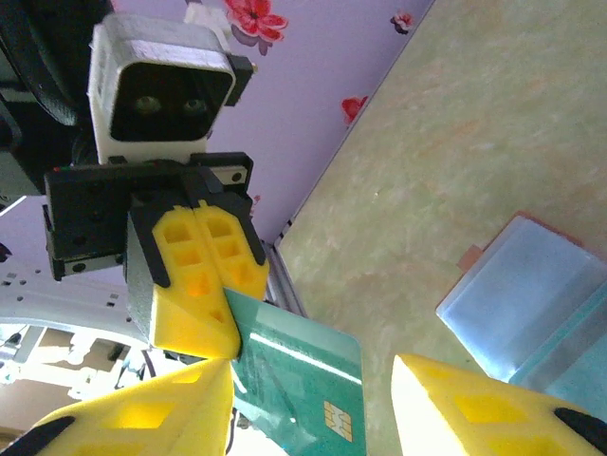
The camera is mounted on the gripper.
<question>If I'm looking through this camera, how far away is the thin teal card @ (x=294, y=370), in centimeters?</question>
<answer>11.7 centimeters</answer>
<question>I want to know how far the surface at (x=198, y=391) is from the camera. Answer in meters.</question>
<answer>0.072 meters</answer>
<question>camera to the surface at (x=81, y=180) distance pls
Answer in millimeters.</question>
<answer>146 millimeters</answer>
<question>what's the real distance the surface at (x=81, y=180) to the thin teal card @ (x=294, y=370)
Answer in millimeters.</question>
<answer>111 millimeters</answer>
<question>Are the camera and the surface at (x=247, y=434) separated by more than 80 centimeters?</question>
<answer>No</answer>
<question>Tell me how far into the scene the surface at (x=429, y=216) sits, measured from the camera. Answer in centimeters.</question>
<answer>36.9 centimeters</answer>
